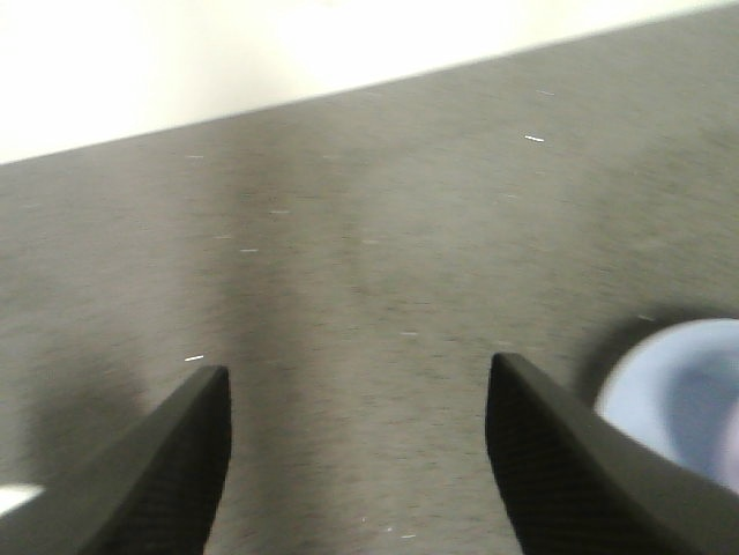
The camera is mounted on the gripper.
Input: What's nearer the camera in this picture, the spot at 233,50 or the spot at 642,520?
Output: The spot at 642,520.
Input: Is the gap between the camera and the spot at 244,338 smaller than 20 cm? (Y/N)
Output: N.
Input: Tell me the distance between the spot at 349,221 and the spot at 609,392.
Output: 23.0 cm.
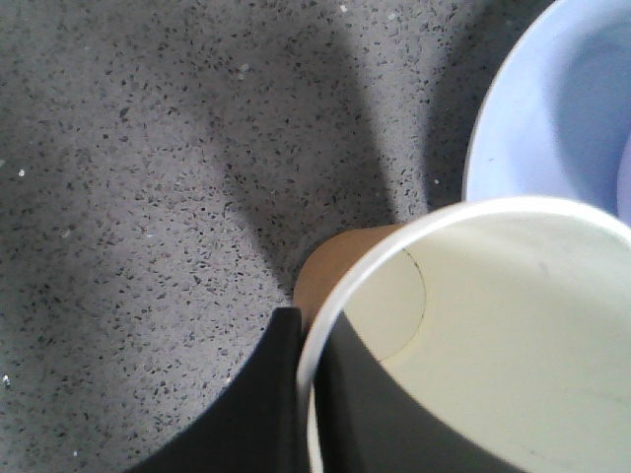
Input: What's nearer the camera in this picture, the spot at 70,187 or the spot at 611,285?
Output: The spot at 611,285.
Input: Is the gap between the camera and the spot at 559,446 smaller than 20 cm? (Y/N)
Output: Y.
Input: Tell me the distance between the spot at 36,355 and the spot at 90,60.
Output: 12.7 cm.
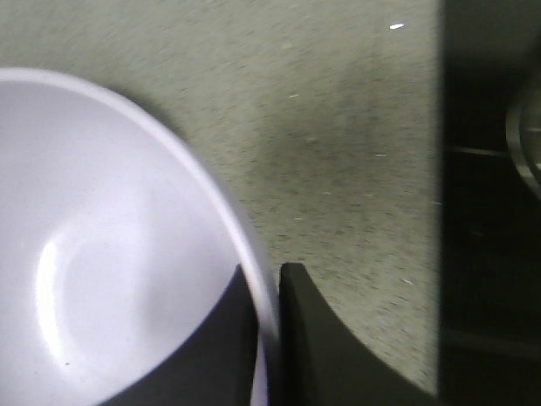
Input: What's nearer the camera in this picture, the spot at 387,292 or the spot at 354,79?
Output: The spot at 387,292.
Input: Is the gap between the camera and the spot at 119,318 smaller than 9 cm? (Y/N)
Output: N.
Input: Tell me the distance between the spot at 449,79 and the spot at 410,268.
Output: 19.0 cm.
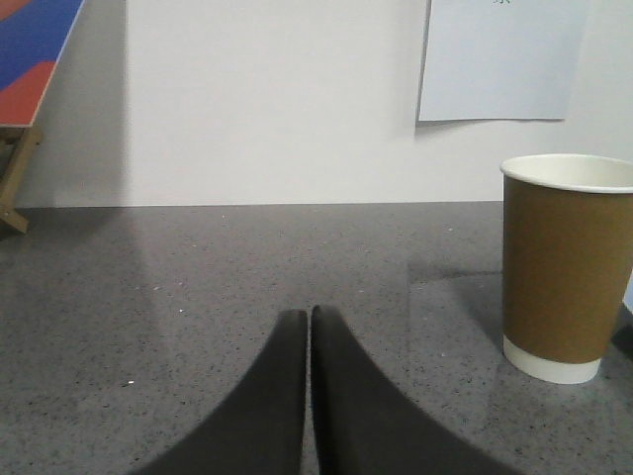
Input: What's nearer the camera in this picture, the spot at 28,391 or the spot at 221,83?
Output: The spot at 28,391.
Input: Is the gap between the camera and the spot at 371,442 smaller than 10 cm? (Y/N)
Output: Y.
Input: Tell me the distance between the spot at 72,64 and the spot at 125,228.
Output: 22.3 cm.
